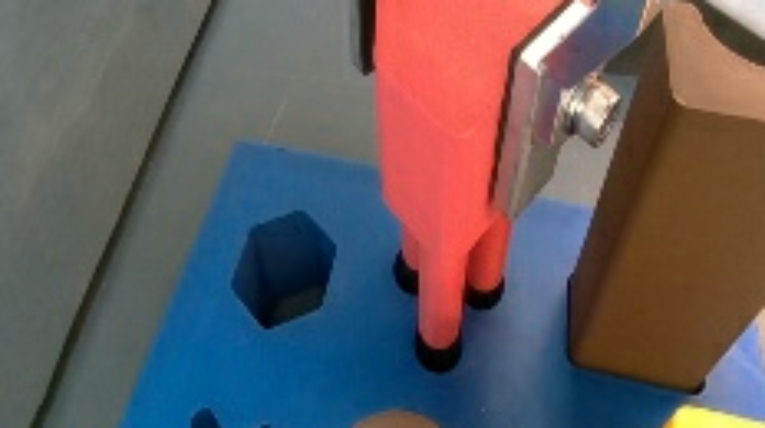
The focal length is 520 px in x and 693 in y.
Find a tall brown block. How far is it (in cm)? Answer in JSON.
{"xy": [727, 172], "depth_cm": 12.1}
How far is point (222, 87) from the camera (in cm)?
33.6
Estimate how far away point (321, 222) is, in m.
0.225
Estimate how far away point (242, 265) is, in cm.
22.1
